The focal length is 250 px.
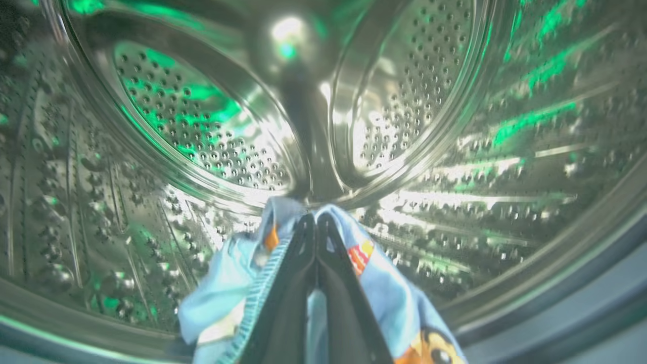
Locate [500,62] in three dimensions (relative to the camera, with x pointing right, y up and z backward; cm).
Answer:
(21.9, 13.7, -29.6)

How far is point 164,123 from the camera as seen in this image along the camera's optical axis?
0.355m

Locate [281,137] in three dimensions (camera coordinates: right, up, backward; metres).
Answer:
(-0.059, 0.055, -0.369)

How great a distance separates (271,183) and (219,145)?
10.0 centimetres

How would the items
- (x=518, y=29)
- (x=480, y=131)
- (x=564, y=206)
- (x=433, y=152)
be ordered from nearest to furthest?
(x=564, y=206) < (x=518, y=29) < (x=480, y=131) < (x=433, y=152)

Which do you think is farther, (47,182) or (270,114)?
(270,114)

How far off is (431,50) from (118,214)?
1.410 ft

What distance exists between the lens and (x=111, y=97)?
320 millimetres

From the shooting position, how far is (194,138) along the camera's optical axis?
1.218 ft

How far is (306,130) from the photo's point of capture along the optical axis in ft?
1.165

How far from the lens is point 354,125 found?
36.1 centimetres

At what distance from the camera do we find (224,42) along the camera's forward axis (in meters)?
0.292

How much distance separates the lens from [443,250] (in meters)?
0.291

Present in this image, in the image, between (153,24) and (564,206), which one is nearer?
(564,206)

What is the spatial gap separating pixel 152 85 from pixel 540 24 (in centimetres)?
46.0

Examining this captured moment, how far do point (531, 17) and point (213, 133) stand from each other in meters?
0.416

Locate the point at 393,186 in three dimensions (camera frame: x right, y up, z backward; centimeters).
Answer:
(12.0, -2.0, -41.7)

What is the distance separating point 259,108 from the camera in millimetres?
342

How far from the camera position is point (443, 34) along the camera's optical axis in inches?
12.34

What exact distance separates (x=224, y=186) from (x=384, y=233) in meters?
0.261

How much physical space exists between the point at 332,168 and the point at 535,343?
30.8cm

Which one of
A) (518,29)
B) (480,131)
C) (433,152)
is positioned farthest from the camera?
(433,152)

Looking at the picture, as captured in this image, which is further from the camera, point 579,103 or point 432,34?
point 432,34
